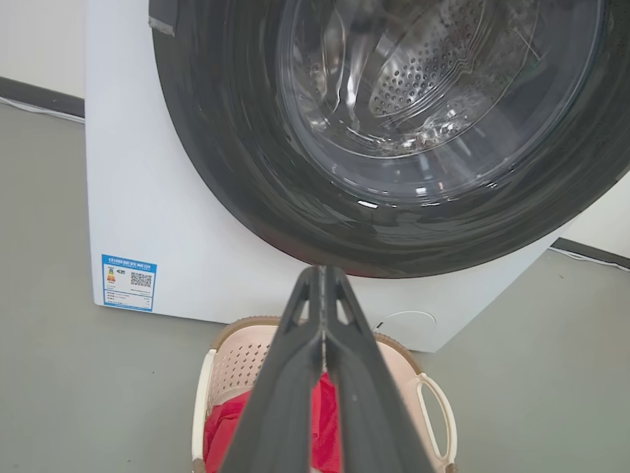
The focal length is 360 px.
Point x=139, y=253 — depth? -> 45.1 cm
Report the point-to-point distance between point x=376, y=124 and point x=493, y=419. -> 55.2 cm
Point x=376, y=124 or point x=493, y=419: which one is nearer the camera? -> Point x=376, y=124
Is point x=466, y=238 in front of point x=561, y=451, as seen from the camera? -> Yes
